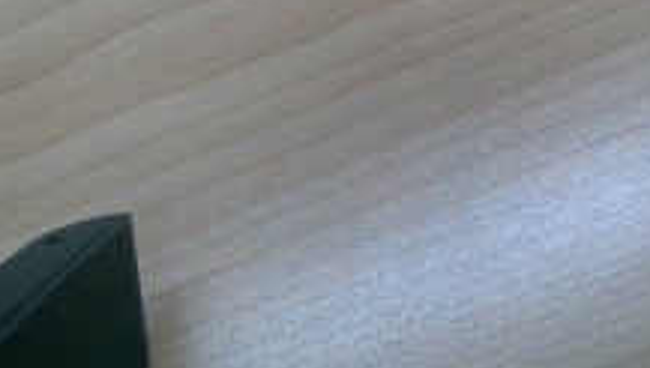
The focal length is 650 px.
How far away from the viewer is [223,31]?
0.13 m

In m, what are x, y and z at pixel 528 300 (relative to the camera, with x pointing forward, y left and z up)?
(0.101, -0.033, -0.019)

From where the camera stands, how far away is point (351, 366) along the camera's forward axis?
9.9cm

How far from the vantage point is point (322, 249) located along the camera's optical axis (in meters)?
0.11

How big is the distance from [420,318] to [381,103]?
0.136 ft

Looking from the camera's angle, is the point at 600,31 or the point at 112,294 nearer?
the point at 112,294

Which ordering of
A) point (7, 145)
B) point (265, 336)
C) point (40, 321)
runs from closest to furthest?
point (40, 321) → point (265, 336) → point (7, 145)

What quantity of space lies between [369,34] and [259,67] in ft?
0.07

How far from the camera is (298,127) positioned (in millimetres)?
120

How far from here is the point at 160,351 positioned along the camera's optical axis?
103mm

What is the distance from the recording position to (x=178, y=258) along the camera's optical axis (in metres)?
0.11

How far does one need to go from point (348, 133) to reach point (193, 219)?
0.103 ft

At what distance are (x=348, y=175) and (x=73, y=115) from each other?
53 millimetres

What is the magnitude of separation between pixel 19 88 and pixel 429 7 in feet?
0.27

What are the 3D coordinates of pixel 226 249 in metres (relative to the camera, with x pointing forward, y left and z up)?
(0.110, 0.016, -0.011)

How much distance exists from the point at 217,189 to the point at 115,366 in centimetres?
4.0

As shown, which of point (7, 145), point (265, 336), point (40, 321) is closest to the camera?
point (40, 321)

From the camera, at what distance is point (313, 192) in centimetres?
11.4

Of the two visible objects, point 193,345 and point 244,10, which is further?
point 244,10

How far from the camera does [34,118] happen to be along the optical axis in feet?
0.41

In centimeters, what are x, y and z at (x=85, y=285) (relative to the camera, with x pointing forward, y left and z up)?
(7.6, 2.7, -1.2)

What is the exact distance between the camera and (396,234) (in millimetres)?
109
